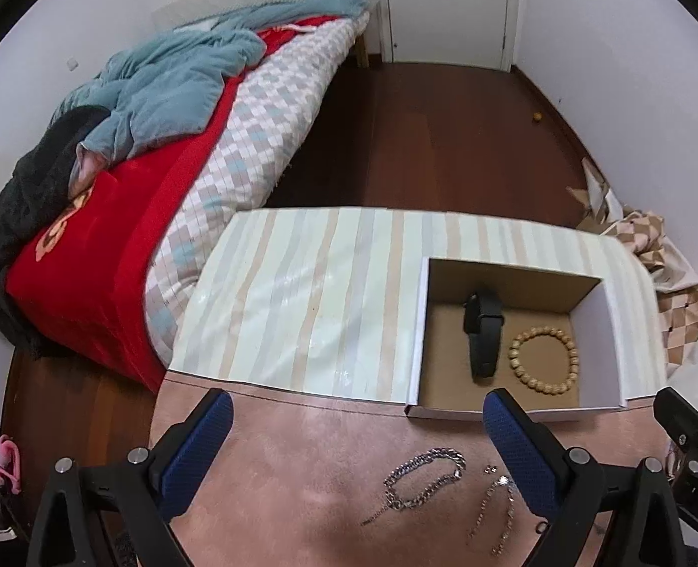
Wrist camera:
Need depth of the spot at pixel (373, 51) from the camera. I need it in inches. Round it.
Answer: 66
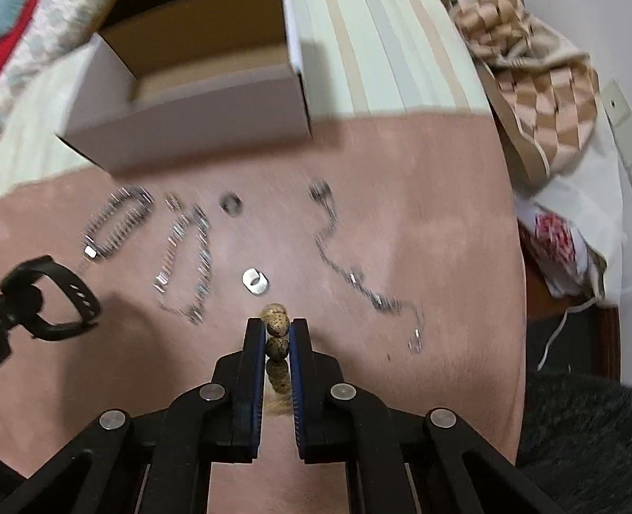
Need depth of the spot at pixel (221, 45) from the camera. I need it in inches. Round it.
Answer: 10
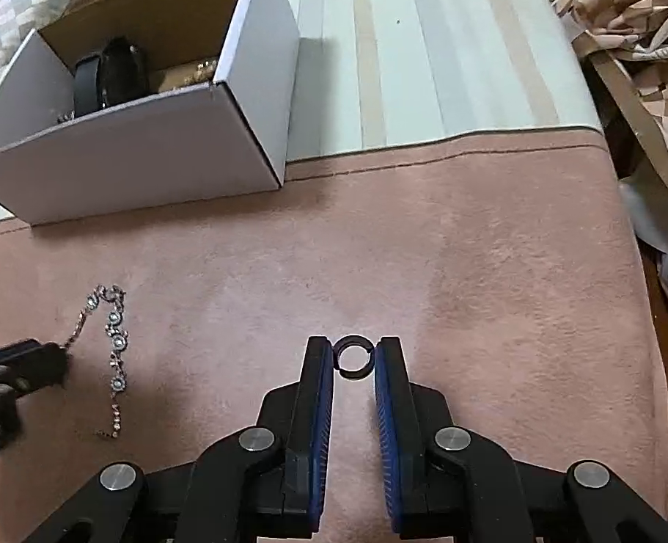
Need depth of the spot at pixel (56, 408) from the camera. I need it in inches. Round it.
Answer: 7
